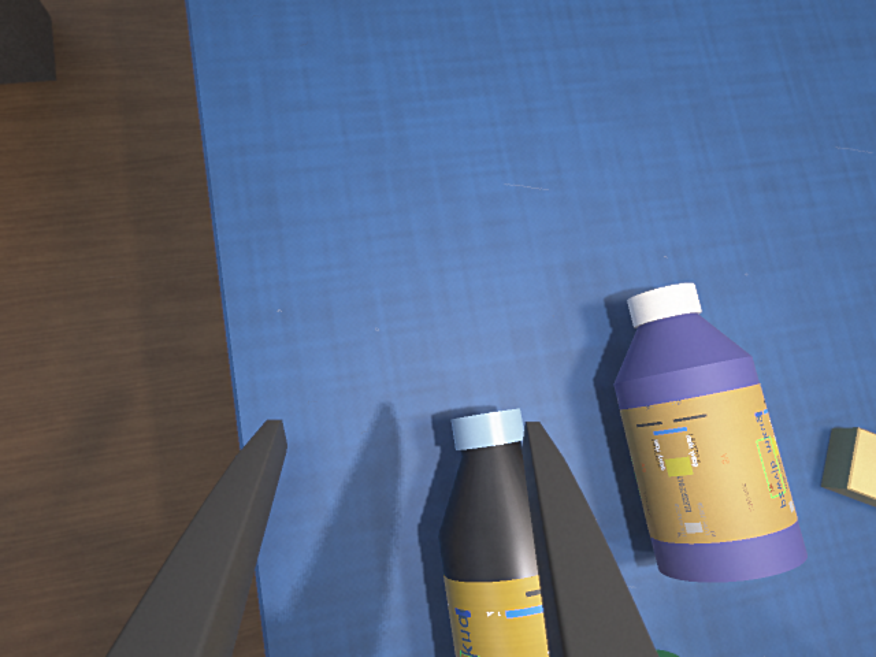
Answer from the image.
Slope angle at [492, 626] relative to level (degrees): 35
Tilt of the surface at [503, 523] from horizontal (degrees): 29
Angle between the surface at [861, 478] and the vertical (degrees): 90
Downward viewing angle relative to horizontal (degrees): 76
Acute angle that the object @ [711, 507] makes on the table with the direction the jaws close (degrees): 78
